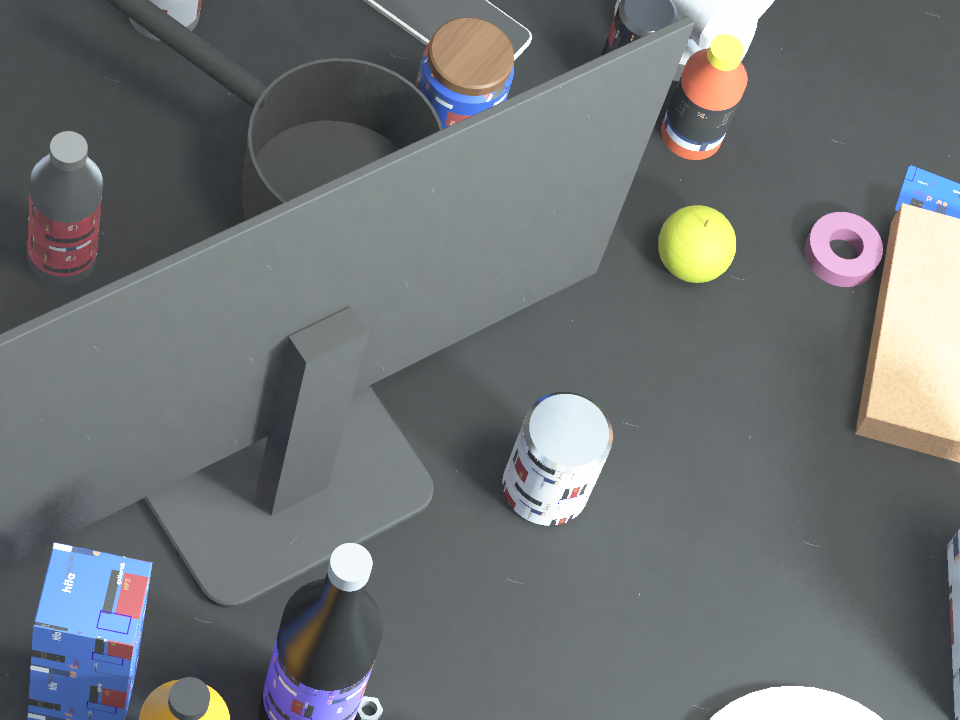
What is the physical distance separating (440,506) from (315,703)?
284 millimetres

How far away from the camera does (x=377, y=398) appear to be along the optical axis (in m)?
2.395

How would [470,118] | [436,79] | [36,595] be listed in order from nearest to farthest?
[470,118] → [36,595] → [436,79]

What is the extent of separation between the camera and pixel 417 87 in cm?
247.9

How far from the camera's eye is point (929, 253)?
2.524 meters

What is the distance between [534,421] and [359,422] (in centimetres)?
17.0

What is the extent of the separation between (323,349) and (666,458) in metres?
0.435

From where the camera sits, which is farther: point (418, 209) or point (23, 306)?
point (23, 306)

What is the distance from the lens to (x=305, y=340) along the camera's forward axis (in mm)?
2102

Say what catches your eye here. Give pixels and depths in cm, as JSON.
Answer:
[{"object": "box", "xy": [87, 635], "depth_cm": 203.7}]

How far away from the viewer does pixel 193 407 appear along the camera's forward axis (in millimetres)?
2113

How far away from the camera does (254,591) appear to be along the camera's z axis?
229.4cm

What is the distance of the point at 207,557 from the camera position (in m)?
2.301

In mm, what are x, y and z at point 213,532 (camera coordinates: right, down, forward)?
(-218, 141, 2312)

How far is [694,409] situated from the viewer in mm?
2451

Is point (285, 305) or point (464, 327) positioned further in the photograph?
point (464, 327)

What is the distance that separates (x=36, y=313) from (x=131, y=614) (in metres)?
0.426

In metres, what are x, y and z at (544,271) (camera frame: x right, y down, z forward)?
(0.052, -0.072, 2.299)
